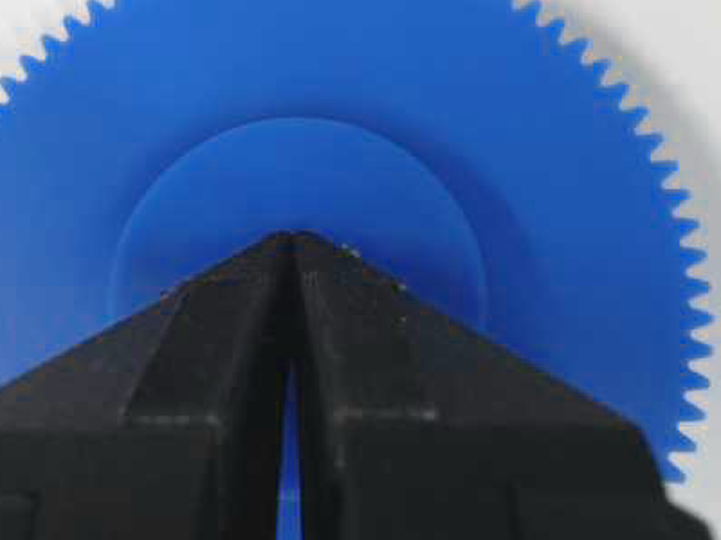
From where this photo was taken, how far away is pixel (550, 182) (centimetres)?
17.6
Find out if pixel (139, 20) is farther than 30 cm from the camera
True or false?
false
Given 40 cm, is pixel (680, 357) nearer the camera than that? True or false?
true
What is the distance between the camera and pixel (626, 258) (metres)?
0.177
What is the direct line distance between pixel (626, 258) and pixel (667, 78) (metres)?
0.038
